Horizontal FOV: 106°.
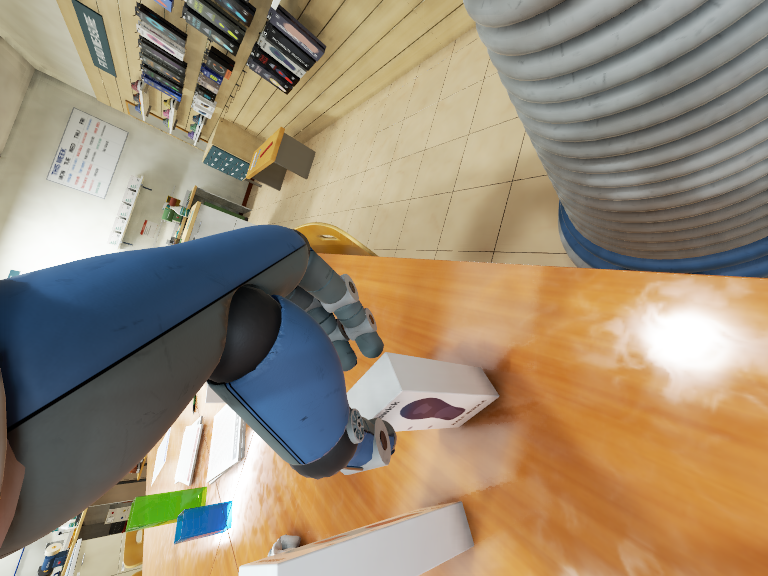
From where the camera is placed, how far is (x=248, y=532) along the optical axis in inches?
27.11

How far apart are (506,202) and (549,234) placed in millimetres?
267

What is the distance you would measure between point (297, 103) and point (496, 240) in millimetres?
2839

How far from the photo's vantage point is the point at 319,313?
0.27 metres

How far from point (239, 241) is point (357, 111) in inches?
124.63

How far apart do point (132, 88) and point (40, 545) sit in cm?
688.7

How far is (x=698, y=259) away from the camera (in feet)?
1.99

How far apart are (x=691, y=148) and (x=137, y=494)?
23.071 ft

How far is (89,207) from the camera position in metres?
4.42

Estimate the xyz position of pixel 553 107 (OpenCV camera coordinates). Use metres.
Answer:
(0.246, -0.262, 0.421)

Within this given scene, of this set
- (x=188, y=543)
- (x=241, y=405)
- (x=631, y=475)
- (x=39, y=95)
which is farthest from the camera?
(x=39, y=95)

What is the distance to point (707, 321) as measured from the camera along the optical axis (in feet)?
0.75

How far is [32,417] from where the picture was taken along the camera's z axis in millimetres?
54

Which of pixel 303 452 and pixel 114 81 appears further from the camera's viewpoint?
pixel 114 81

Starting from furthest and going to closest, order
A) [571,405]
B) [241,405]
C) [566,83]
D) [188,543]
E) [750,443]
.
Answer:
[188,543], [566,83], [571,405], [750,443], [241,405]

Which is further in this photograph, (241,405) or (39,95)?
(39,95)

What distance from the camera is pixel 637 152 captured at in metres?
0.43

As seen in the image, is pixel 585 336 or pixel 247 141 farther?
pixel 247 141

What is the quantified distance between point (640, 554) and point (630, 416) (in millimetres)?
99

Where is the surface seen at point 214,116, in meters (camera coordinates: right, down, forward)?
(-2.229, -2.256, 3.822)

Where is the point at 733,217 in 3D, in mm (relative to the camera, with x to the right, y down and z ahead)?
(611, -123, 508)

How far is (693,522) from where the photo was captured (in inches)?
8.19

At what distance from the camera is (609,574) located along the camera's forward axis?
23.2cm
